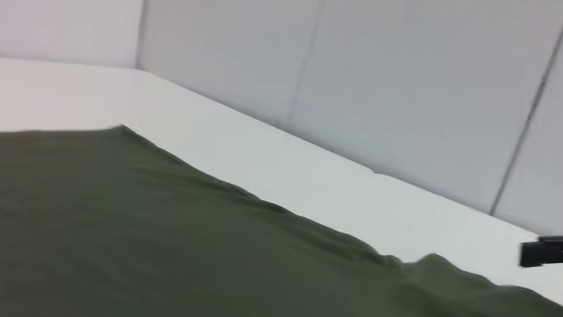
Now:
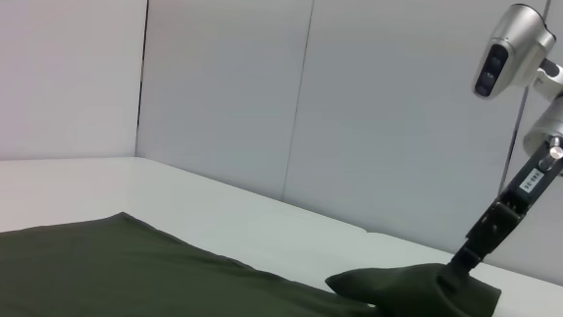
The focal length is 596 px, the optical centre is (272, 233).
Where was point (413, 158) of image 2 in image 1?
[431, 98]
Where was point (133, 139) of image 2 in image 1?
[135, 50]
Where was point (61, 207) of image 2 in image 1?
[57, 113]
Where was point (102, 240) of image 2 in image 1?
[100, 153]
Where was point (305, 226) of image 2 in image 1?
[310, 159]
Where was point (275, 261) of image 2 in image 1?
[280, 193]
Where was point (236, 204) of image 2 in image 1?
[240, 130]
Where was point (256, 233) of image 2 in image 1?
[260, 161]
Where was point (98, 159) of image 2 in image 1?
[96, 67]
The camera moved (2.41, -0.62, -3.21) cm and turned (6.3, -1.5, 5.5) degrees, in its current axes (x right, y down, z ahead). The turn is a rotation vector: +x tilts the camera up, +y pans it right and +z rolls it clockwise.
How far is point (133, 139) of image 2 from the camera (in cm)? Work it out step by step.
Same point in image 1: (135, 50)
Lens distortion: small
Without the rotation = (135, 50) rotated by (-6.3, 1.5, -5.5) degrees = (141, 133)
Parallax in x = 141 − 133 = 8 px, too small to triangulate
Estimated depth ≈ 127.2 cm
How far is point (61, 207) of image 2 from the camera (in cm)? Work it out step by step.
Same point in image 1: (57, 113)
Lens distortion: small
Without the rotation = (57, 113) rotated by (-6.3, 1.5, -5.5) degrees = (70, 200)
Parallax in x = 70 − 61 = 9 px, too small to triangulate
Estimated depth ≈ 84.8 cm
